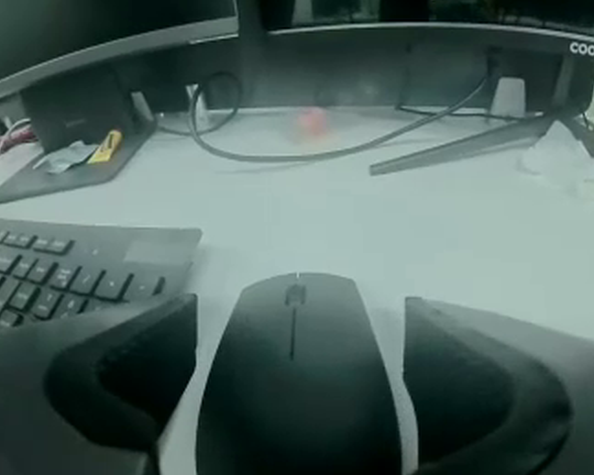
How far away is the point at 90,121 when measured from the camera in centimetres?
32.3

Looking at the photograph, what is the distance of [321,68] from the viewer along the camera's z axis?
0.306 m

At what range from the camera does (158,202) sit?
22.7 centimetres

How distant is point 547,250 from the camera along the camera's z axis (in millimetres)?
136

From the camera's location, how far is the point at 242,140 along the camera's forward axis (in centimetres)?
30.7

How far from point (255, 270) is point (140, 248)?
6.6 centimetres

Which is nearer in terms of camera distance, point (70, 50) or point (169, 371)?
point (169, 371)

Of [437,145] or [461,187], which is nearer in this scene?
[461,187]

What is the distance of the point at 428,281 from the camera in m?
0.141

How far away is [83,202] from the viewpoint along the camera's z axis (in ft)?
0.786

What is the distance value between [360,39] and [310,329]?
0.236 metres

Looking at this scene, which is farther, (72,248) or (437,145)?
(437,145)

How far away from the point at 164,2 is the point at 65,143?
285mm

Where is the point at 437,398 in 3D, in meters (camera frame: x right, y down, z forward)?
(0.046, 0.056, 0.086)

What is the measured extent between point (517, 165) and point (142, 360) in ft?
0.930

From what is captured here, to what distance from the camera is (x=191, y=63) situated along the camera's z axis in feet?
1.089

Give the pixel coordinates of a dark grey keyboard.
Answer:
[13, 266]

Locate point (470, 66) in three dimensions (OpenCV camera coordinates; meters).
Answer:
(0.206, -0.188, 0.248)

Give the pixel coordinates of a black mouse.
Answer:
[299, 426]

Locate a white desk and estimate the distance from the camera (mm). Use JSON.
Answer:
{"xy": [479, 226], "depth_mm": 161}
